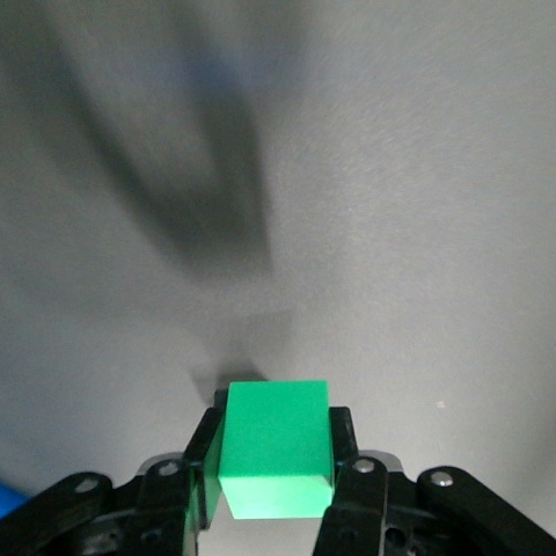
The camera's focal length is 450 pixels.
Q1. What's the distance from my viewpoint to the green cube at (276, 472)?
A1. 133 millimeters

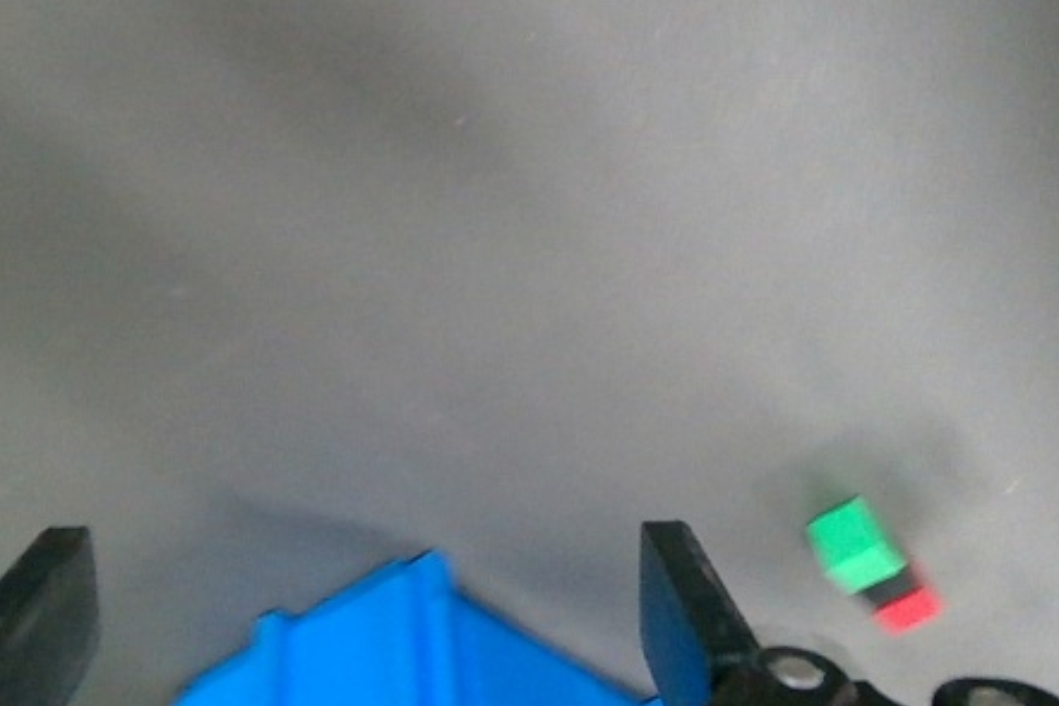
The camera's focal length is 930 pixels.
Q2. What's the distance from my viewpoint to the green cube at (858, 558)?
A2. 562 millimeters

